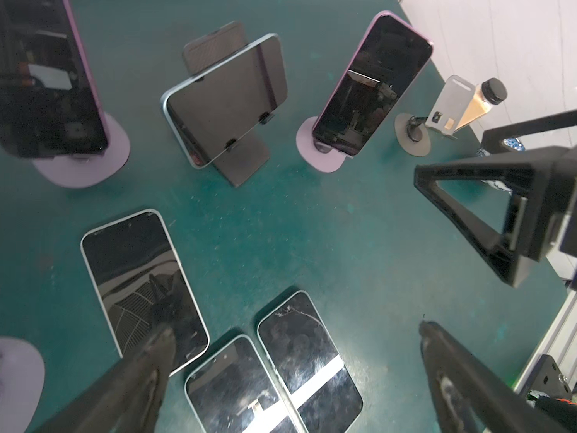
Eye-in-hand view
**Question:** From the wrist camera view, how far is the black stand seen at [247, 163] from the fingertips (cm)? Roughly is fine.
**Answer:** 26 centimetres

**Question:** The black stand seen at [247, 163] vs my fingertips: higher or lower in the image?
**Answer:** Higher

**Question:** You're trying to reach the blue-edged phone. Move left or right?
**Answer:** Left

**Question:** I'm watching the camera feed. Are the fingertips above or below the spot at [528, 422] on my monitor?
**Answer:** Above

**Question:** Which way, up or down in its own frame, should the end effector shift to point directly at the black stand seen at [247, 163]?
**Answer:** Down

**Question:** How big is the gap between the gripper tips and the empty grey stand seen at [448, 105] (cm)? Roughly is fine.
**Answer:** 44 centimetres

